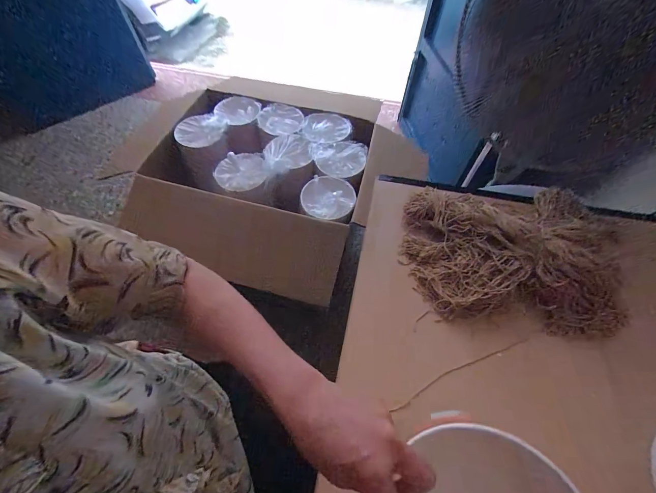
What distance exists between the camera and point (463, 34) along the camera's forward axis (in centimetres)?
83.4

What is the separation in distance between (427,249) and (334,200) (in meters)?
0.40

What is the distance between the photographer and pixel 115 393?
0.22m

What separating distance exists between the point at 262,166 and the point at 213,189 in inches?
6.36

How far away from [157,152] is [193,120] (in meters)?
0.18

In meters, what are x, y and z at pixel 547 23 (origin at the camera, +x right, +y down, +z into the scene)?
(0.632, -0.641, 0.823)

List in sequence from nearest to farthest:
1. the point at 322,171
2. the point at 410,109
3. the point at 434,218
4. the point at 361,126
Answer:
the point at 434,218
the point at 322,171
the point at 361,126
the point at 410,109

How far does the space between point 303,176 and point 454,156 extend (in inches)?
36.20

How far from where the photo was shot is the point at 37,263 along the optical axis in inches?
8.21

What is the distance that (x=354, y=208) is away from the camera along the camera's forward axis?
82.7cm

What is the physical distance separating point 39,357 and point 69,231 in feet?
0.33

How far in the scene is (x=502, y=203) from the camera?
22.51 inches

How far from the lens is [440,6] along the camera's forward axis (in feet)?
4.52

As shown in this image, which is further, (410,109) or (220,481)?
(410,109)

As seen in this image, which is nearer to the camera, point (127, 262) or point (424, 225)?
point (127, 262)

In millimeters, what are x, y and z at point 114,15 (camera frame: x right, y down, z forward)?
(-1080, -1167, 1444)

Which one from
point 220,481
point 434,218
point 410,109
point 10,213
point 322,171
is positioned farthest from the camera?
point 410,109

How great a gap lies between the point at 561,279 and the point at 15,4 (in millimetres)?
2388

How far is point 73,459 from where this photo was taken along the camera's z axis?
7.27 inches

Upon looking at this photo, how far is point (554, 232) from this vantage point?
1.516 feet

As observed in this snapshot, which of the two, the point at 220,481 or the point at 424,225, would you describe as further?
the point at 424,225

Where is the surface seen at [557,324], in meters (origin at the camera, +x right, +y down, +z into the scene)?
(0.347, 0.117, 0.433)

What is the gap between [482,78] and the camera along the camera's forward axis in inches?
41.63
